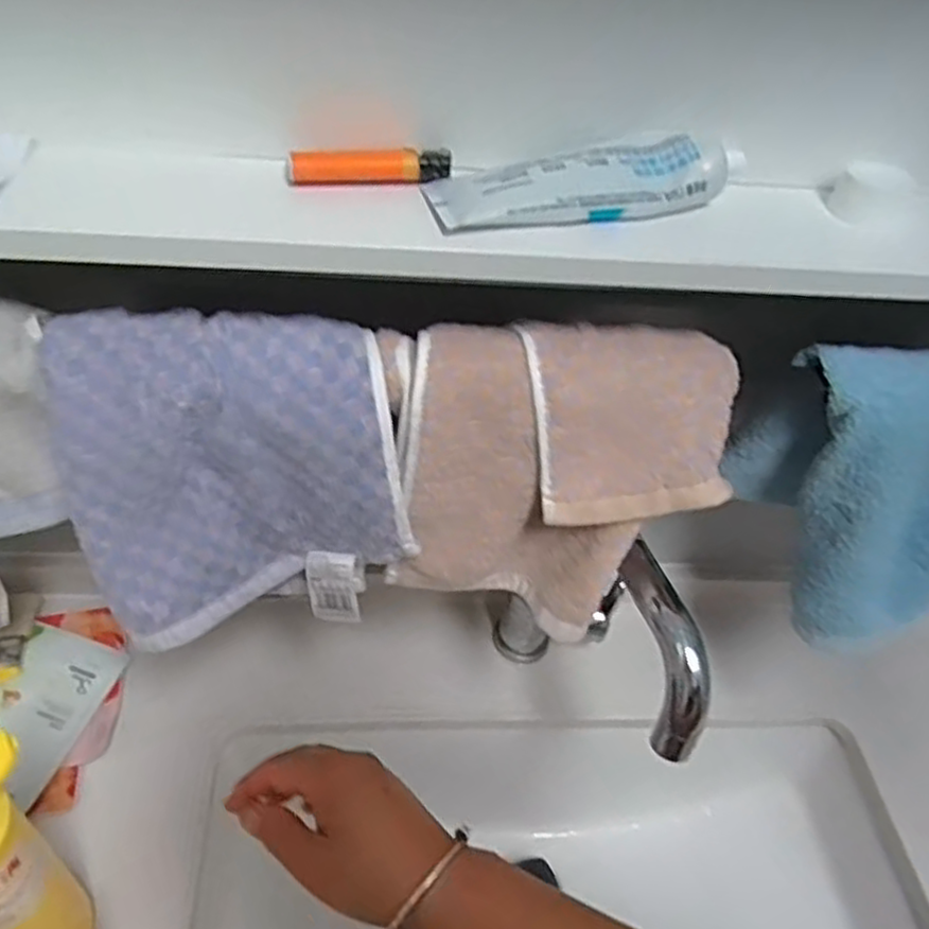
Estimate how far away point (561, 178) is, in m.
0.361
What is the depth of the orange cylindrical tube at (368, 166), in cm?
37.9
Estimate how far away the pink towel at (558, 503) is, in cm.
42.5
